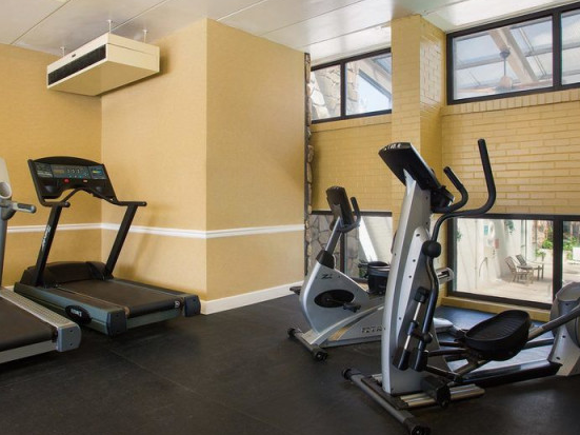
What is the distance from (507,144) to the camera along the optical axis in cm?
450

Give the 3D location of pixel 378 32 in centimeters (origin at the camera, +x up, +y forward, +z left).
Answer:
(209, 499, -99)

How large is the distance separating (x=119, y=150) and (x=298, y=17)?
109 inches

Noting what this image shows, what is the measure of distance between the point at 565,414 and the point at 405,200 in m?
1.47

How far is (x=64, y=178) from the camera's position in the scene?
4.47m

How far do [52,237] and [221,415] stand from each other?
284 cm

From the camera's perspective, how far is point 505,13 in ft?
14.6

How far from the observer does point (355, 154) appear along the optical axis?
5627 millimetres

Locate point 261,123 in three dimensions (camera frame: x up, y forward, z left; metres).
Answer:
(1.09, 5.18, 0.33)

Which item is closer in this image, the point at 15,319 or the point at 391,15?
the point at 15,319

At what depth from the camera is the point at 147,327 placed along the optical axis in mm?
4268

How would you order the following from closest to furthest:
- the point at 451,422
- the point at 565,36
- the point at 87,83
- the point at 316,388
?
the point at 451,422 < the point at 316,388 < the point at 565,36 < the point at 87,83

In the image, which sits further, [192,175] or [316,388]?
[192,175]

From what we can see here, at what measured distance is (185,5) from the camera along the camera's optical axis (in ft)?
13.9

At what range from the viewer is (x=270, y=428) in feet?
7.96

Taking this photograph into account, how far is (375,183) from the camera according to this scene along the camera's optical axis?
547cm

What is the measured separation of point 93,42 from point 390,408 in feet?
14.1

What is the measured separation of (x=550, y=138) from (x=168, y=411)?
158 inches

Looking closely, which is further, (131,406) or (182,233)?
(182,233)

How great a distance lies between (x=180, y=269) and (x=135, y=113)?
1998mm

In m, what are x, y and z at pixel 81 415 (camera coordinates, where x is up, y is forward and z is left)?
(-1.11, 2.57, 1.17)

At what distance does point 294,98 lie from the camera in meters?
5.58

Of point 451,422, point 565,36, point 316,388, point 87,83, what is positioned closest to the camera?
point 451,422
